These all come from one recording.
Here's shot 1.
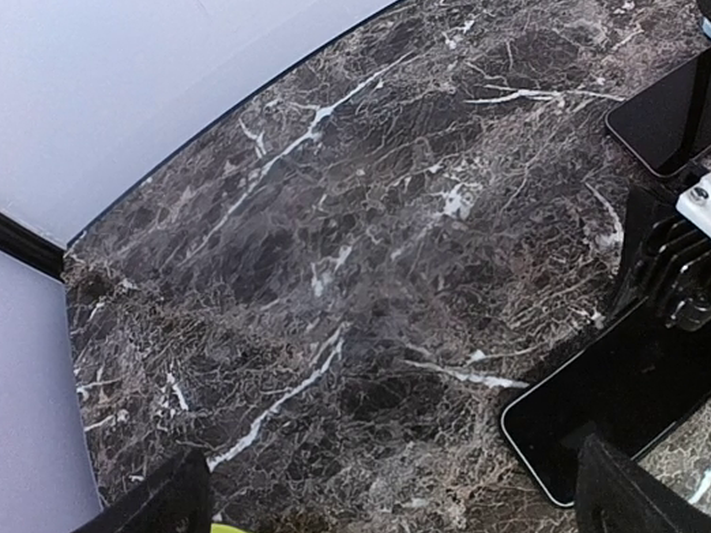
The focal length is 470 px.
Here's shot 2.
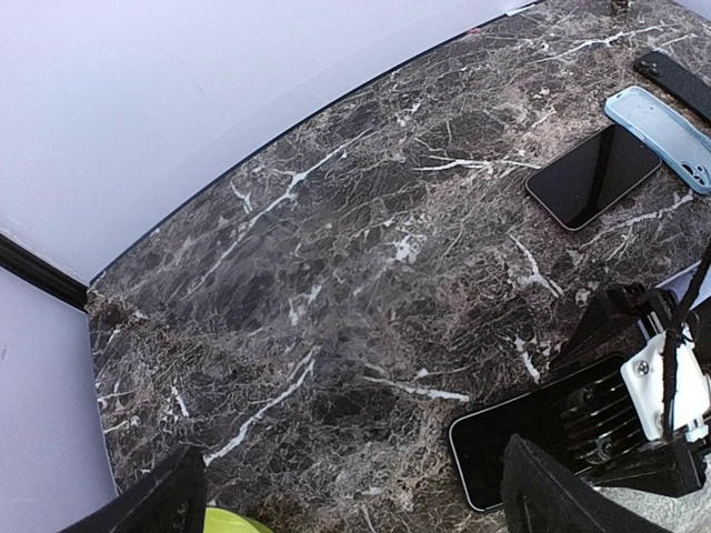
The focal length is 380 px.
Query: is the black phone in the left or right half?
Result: right
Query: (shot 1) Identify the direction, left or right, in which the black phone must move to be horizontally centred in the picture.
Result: left
